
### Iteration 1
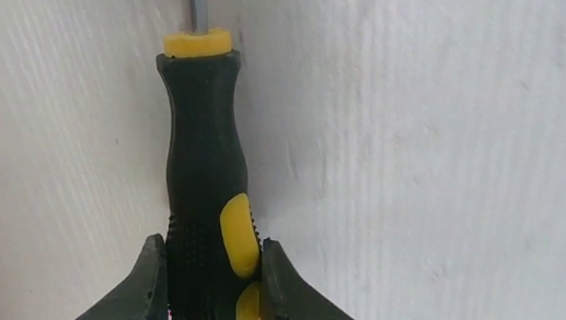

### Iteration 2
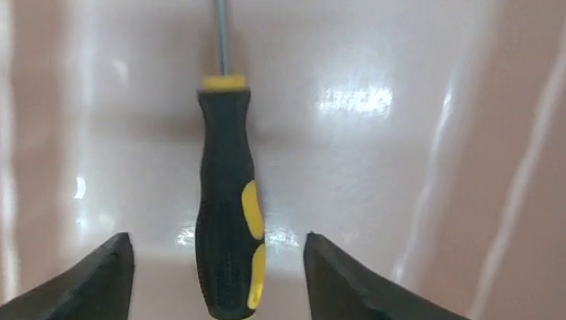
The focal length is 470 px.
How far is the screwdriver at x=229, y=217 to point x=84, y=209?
3.1 inches
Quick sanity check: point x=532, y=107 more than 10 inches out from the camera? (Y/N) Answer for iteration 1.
N
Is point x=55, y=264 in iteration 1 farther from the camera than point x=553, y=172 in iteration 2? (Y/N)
N
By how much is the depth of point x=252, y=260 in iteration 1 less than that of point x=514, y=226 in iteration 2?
3.8 inches
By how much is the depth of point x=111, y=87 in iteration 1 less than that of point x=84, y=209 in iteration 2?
3.0 inches
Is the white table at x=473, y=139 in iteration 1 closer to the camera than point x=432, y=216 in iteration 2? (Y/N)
Y
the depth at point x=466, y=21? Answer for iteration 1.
5.4 inches
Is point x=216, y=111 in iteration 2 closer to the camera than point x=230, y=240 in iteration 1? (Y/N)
N
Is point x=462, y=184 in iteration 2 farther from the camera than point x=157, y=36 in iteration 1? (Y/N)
Y
